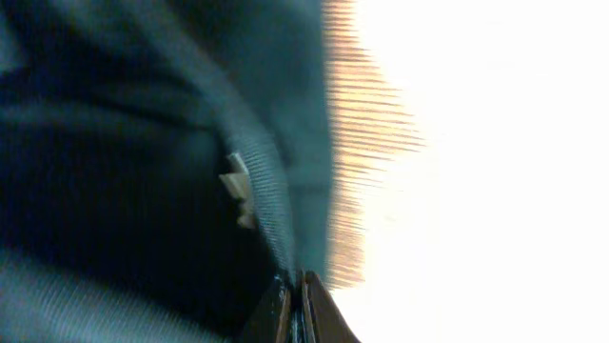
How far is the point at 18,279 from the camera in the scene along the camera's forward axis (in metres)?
0.147

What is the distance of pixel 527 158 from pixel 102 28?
193 millimetres

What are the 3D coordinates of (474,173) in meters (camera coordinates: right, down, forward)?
(0.073, 0.001, 0.130)

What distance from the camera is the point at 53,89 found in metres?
0.150

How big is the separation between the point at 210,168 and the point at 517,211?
0.457ft

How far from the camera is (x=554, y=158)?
0.120 metres

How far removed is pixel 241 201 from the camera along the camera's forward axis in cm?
15.2

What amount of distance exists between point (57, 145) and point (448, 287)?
20.5 cm

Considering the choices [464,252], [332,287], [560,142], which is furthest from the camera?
[332,287]

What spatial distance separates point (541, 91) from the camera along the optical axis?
0.376ft

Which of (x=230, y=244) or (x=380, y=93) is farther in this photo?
(x=230, y=244)

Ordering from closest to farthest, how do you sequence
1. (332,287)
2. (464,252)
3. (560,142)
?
(560,142)
(464,252)
(332,287)

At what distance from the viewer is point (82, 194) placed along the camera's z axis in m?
0.152

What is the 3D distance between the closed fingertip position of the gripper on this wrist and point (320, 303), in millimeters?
27

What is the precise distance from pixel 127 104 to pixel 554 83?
0.181 m

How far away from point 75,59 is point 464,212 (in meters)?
0.195

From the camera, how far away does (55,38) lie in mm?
144

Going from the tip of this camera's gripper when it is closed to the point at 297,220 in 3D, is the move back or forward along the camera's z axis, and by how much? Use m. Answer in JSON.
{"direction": "forward", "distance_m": 0.056}

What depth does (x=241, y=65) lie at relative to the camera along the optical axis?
0.140 m

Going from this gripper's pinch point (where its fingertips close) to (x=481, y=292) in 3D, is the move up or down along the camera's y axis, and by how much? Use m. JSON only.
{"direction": "down", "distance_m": 0.023}

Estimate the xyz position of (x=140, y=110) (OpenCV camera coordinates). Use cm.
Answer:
(-7.8, -2.9, 14.9)

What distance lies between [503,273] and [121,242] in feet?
0.603

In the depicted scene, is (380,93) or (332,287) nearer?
(380,93)

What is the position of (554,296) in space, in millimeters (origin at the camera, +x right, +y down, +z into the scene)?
(113, 56, 136)

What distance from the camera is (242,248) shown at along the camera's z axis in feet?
0.511

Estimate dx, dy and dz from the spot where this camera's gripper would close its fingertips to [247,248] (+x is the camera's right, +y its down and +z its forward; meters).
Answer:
(-0.027, 0.004, 0.061)
